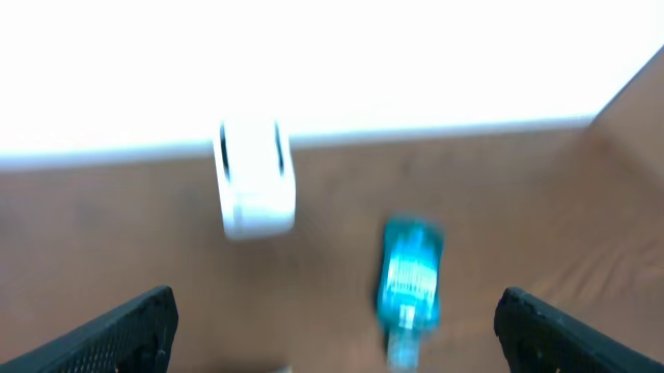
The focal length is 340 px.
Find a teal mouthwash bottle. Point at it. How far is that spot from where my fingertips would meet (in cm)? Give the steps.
Where the fingertips would meet: pixel (331, 306), depth ≈ 9.5 cm
Teal mouthwash bottle: pixel (409, 304), depth ≈ 36.7 cm
Ahead = object depth − fingertip depth = 36.7 − 9.5 = 27.2 cm
Right of the fingertips ≈ 8.3 cm
Down from the fingertips ≈ 9.4 cm
Total distance = √(ahead² + right² + down²) = √(27.2² + 8.3² + 9.4²) = 30.0 cm
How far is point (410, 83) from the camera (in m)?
0.513
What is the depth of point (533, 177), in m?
0.605
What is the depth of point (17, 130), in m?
0.403
